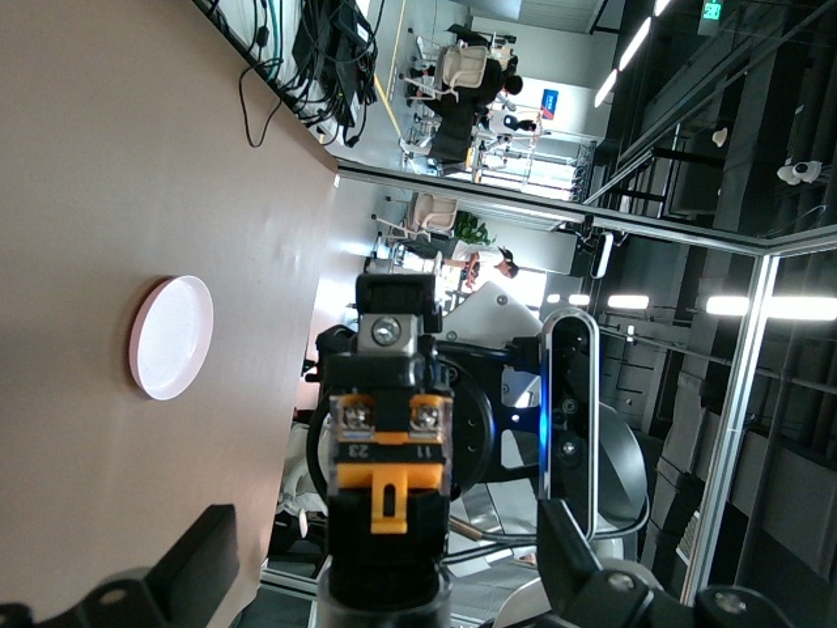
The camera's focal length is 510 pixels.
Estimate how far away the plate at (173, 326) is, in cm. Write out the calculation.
True size ≈ 18.0 cm
Edge pixels: (153, 398), (188, 276)
Size in pixels = √((188 - 153)² + (398 - 276)²) = 127 px
Distance from the camera = focal length × true size / size in pixels = 510 × 18.0 / 127 = 72.3 cm
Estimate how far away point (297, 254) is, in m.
1.216
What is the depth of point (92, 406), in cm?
60.7
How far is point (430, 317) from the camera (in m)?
0.161
